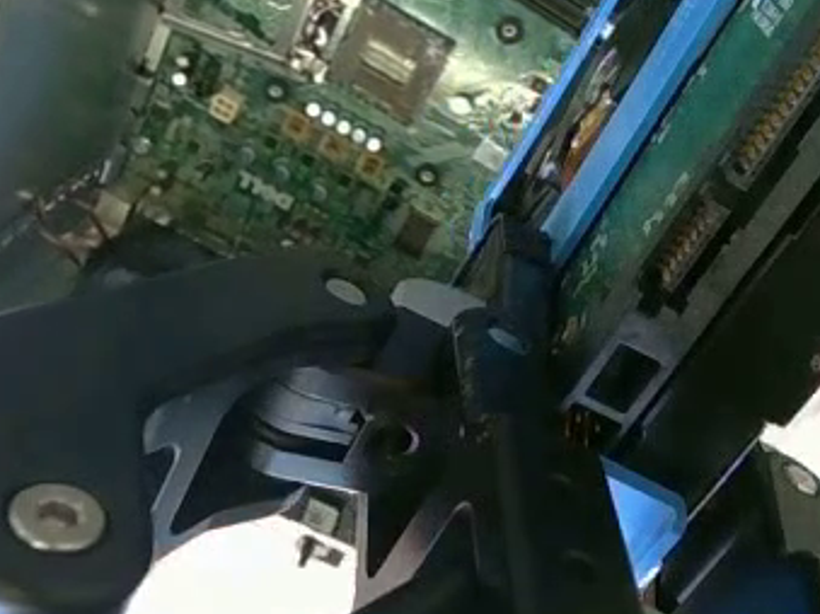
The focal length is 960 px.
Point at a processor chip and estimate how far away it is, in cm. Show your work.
Position in the image: (388, 59)
Opposite edges: (346, 34), (435, 84)
Apparent size = sqrt((435 - 346)^2 + (84 - 34)^2) = 102 px
True size: about 4.2 cm
Distance = focal length * true size / apparent size = 960 * 4.2 / 102 = 39.5 cm
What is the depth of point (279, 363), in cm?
10.5
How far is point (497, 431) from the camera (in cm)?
10.4
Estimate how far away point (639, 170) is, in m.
0.140
